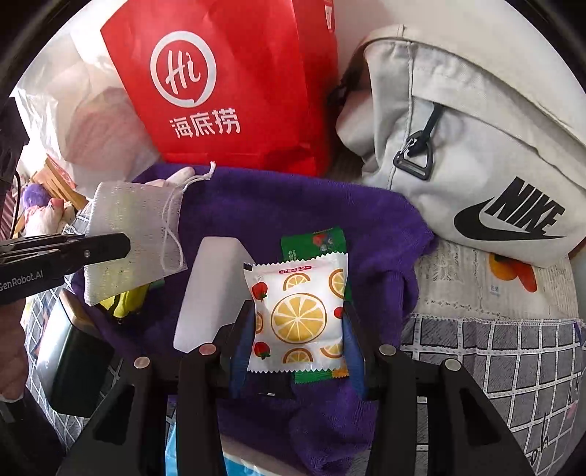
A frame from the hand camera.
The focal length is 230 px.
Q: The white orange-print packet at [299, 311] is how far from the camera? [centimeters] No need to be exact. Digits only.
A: 11
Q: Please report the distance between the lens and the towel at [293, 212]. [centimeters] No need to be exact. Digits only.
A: 21
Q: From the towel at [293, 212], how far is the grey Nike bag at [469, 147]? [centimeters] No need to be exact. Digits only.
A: 17
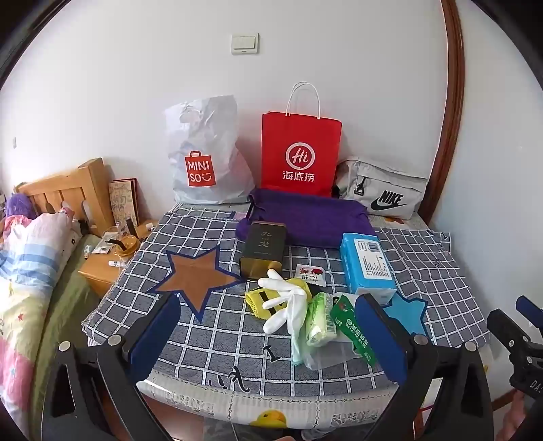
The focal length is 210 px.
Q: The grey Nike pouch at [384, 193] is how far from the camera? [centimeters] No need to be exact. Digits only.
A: 59
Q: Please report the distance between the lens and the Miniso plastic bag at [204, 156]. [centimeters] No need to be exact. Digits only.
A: 50
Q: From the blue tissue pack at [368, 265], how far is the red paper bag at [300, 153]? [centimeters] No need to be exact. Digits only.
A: 37
